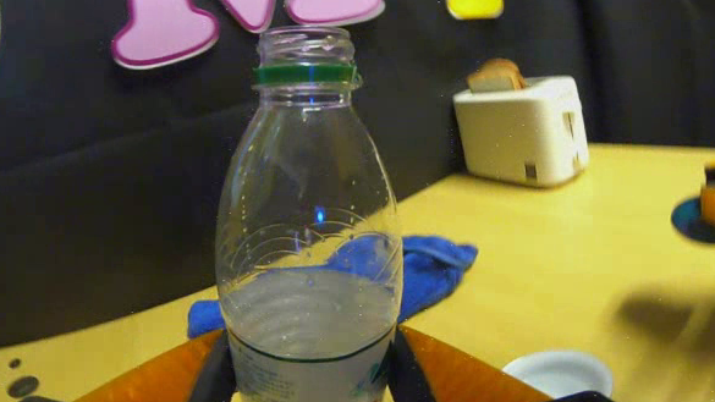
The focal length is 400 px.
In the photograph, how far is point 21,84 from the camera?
0.863ft

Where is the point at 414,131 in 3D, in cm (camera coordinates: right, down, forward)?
(9.2, -12.2, 60.1)

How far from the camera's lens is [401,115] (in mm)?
572

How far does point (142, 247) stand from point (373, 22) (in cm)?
44.9

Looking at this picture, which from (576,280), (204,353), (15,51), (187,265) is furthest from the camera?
(187,265)

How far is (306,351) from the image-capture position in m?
0.106

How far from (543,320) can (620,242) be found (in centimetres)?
17.1

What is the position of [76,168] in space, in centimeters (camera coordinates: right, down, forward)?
(-29.3, -3.1, 33.2)

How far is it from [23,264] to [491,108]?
0.700m

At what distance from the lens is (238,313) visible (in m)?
0.108

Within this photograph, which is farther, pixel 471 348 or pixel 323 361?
pixel 471 348

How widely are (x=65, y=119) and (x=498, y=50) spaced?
2.272ft

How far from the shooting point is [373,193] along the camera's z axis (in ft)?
0.354

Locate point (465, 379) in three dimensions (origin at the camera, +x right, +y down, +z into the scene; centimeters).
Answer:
(3.4, 6.2, 10.6)

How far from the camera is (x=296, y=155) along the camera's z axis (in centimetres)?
9.8

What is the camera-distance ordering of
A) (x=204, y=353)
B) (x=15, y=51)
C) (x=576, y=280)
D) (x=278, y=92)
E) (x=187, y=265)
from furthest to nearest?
(x=187, y=265) > (x=576, y=280) > (x=15, y=51) > (x=204, y=353) > (x=278, y=92)

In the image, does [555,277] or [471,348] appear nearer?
[471,348]

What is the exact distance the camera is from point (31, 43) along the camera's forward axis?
0.831 feet

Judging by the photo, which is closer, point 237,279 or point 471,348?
point 237,279

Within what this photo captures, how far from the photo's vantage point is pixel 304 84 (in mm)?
96

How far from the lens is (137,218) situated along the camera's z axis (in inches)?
15.57

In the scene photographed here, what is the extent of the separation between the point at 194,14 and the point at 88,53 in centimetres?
12.3

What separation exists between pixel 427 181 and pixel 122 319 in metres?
0.532
